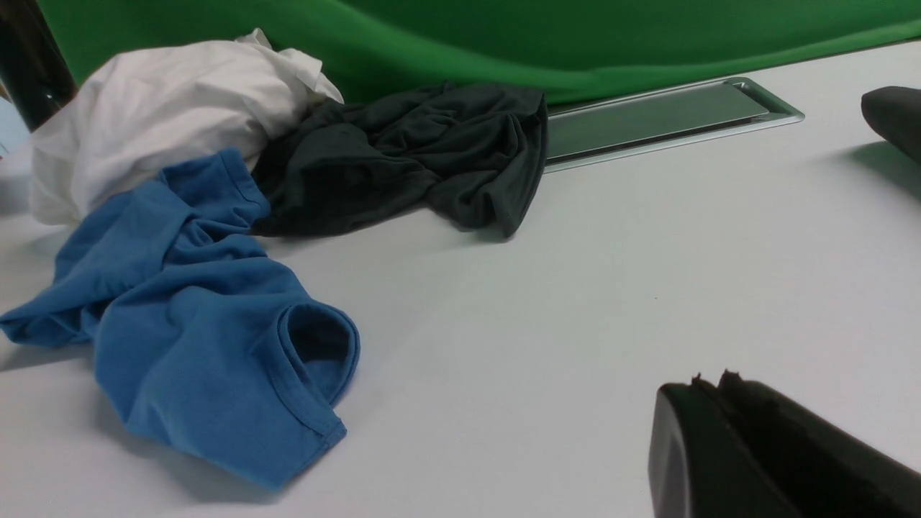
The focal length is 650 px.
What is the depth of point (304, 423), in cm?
33.0
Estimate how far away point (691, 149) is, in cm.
54.2
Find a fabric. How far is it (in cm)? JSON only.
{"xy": [177, 103], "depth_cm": 49.9}
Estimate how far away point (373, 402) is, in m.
0.364
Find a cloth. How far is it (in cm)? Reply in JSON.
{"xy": [442, 144], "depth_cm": 52.6}
